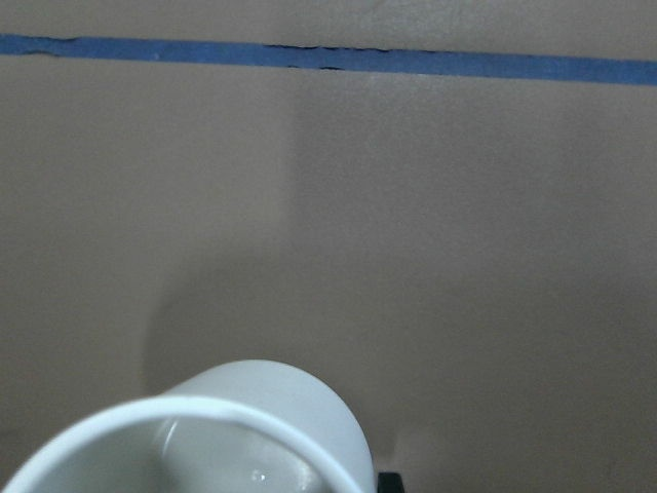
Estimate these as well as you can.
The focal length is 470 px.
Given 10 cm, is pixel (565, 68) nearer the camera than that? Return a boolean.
false
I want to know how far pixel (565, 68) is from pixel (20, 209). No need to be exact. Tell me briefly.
Pixel (20, 209) lies at a distance from pixel (565, 68) of about 24 cm.
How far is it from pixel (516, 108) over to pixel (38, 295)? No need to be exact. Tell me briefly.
Between pixel (516, 108) and pixel (38, 295), the distance is 22 cm.
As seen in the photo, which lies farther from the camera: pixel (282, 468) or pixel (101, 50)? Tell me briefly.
Between pixel (282, 468) and pixel (101, 50), the greater distance from the camera belongs to pixel (101, 50).
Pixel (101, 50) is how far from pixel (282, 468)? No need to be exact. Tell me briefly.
The 3D distance between pixel (282, 468) and pixel (101, 50) comes to 19 cm.
